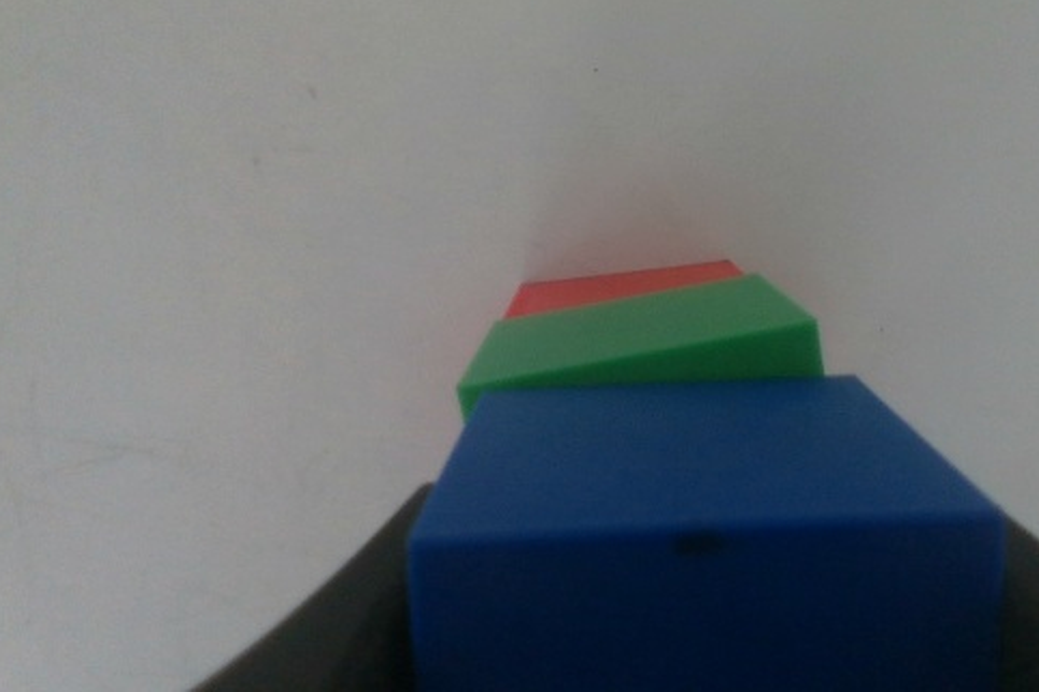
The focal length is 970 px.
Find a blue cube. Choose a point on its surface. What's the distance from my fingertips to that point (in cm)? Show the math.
Where the fingertips would meet: at (699, 558), depth ≈ 11.9 cm
Blue cube: at (698, 534), depth ≈ 9.1 cm
Forward = object depth − fingertip depth = 9.1 − 11.9 = -2.8 cm
Right of the fingertips ≈ -0.1 cm
Down from the fingertips ≈ -1.0 cm
Distance = √(forward² + right² + down²) = √((-2.8)² + (-0.1)² + (-1.0)²) = 3.0 cm
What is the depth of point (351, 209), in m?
0.224
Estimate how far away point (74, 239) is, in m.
0.220
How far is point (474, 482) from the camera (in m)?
0.103
